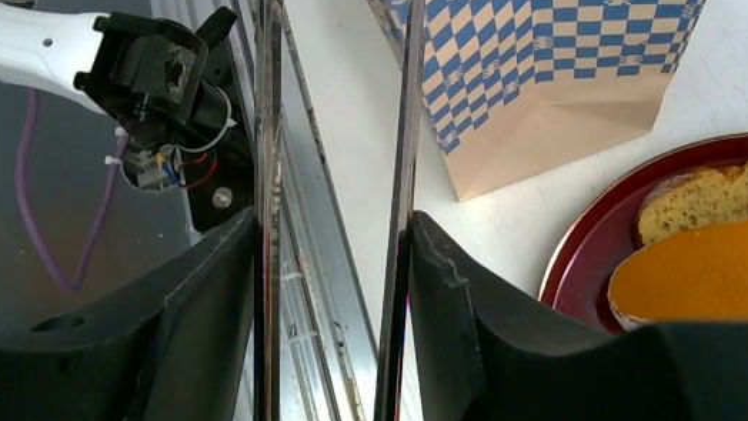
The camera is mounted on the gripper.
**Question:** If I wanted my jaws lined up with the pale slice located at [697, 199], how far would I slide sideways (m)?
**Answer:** 0.226 m right, approximately.

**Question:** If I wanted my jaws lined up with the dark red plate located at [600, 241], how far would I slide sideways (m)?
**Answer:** 0.175 m right, approximately.

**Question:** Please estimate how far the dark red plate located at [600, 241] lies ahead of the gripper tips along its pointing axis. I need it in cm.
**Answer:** 12.2 cm from the fingertips.

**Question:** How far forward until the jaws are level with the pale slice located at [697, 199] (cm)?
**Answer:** Approximately 12.8 cm.

